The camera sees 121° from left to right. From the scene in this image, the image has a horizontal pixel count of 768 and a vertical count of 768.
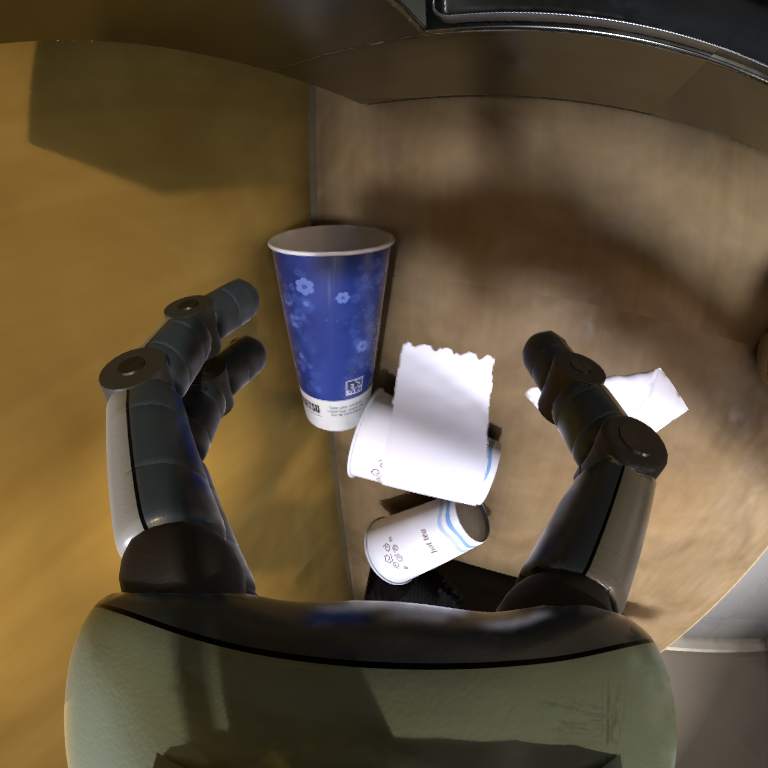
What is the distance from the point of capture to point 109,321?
152 mm

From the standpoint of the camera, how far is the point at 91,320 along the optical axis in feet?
0.464

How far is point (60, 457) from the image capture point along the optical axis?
5.25 inches

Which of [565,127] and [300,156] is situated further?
[300,156]

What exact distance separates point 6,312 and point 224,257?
144 millimetres

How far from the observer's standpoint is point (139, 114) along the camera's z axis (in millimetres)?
125

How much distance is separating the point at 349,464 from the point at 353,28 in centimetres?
27.7

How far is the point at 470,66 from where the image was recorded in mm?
134

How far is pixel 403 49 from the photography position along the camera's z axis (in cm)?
11.9

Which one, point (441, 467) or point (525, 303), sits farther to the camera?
point (441, 467)

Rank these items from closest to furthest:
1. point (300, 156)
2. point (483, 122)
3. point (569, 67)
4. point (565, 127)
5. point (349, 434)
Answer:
point (569, 67)
point (565, 127)
point (483, 122)
point (300, 156)
point (349, 434)

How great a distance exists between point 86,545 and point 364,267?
24.5 centimetres

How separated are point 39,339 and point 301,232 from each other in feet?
0.673

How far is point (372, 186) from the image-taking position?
255mm

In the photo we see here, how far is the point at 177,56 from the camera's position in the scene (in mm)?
125

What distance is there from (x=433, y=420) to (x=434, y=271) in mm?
115

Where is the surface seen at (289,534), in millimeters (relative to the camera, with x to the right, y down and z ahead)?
(-100, 159, 354)

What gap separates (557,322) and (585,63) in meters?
0.175

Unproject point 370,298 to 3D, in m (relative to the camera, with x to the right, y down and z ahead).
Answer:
(-0.009, -0.058, 0.242)

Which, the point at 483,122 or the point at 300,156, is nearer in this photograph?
the point at 483,122

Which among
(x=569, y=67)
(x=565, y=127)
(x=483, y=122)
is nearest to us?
(x=569, y=67)

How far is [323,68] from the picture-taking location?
139 mm

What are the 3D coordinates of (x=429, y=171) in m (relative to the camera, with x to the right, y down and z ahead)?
(0.033, -0.154, 0.232)
